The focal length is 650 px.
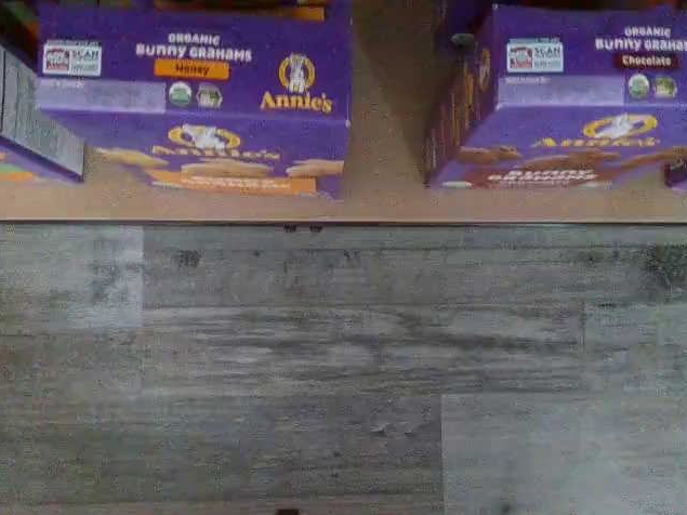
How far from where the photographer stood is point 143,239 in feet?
1.813

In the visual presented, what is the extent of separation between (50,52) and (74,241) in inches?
11.48

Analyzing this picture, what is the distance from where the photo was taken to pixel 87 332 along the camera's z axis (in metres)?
0.544

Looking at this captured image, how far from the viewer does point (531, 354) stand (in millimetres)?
554

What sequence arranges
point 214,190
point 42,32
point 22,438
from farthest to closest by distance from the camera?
1. point 22,438
2. point 214,190
3. point 42,32

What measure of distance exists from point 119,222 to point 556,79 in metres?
0.334

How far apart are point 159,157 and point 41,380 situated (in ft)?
0.913

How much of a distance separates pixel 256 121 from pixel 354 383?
0.308 m

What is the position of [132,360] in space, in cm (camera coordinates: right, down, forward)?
(-17.5, 8.6, 54.3)

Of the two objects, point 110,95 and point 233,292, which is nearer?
point 110,95

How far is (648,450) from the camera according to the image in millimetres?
550

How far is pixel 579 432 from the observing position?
0.550m

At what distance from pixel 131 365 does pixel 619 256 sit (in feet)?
1.392

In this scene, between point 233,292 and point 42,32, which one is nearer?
point 42,32

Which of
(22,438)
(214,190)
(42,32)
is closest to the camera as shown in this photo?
(42,32)

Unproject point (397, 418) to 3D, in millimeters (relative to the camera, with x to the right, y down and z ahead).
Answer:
(46, 135, 545)

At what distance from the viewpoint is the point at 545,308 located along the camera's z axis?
0.558 metres

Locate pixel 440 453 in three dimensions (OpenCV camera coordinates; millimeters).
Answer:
(82, 165, 544)

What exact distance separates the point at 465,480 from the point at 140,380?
0.283 meters

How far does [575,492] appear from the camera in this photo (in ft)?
1.789

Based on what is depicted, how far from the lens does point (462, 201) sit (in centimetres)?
49.4

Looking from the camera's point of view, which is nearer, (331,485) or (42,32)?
(42,32)

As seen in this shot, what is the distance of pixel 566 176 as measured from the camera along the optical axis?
1.443ft
